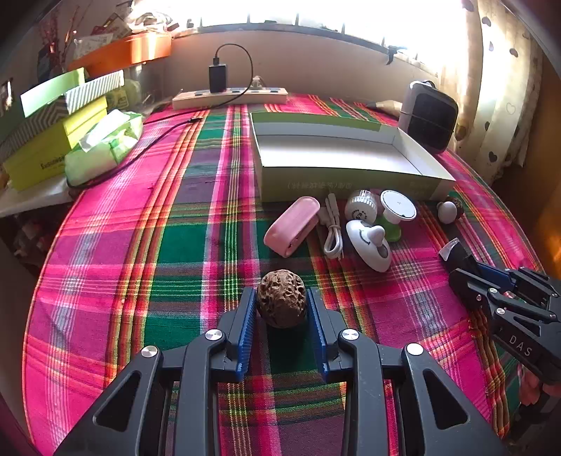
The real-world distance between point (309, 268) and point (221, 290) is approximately 6.1 cm.
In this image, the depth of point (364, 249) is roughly 13.5 cm.
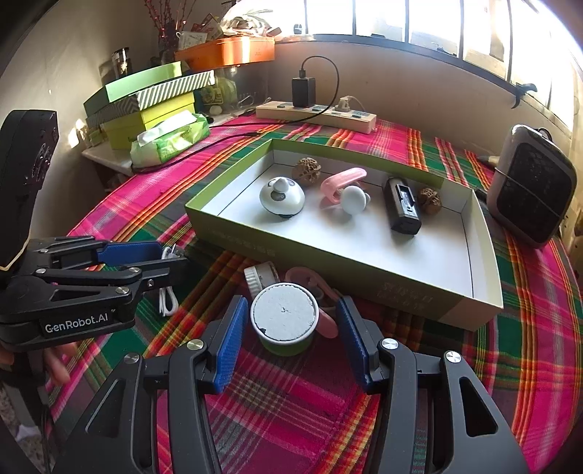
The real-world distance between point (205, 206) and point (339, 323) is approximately 14.3 cm.
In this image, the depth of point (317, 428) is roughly 9.0 cm.
